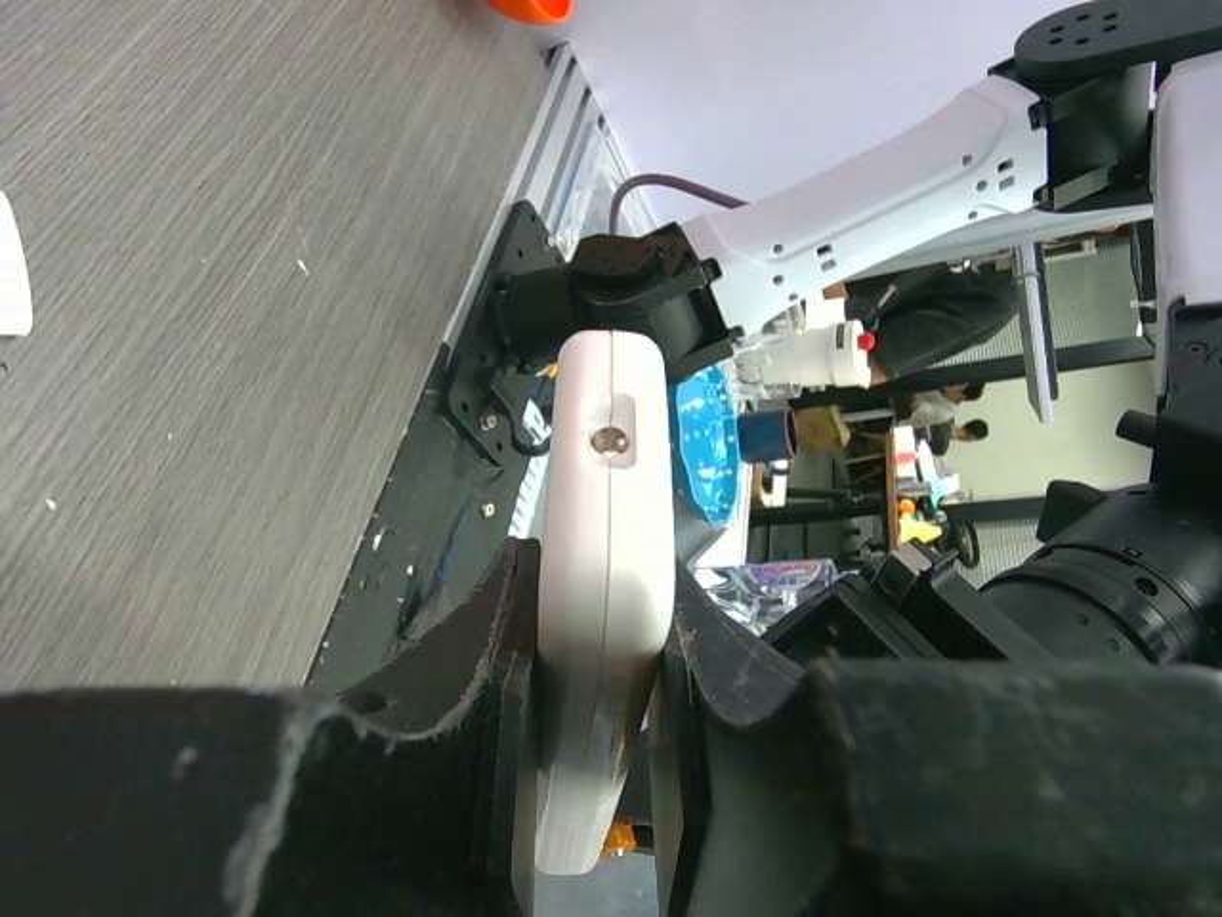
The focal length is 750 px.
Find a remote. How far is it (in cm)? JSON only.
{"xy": [608, 497], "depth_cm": 10.6}
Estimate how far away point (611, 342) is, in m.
0.123
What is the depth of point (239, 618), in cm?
30.5
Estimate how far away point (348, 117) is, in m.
0.396
